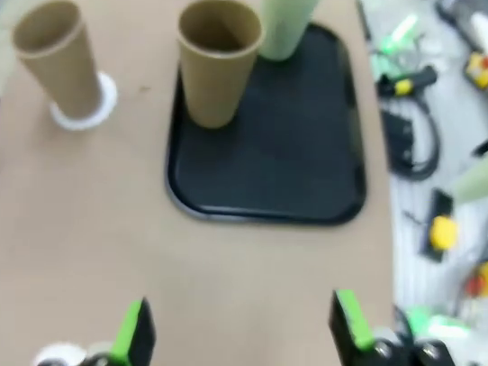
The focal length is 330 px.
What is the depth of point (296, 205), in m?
0.405
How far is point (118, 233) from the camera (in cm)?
38.3
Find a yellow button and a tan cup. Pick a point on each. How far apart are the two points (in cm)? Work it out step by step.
Yellow button: pixel (444, 229), depth ≈ 52.4 cm
Tan cup: pixel (220, 30), depth ≈ 33.9 cm
Difference across the image ≈ 50.2 cm
Depth difference = 52.4 - 33.9 = 18.5 cm
Total distance = sqrt(difference across the image^2 + depth difference^2) = sqrt(50.2^2 + 18.5^2) = 53.5 cm
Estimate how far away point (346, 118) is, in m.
0.448
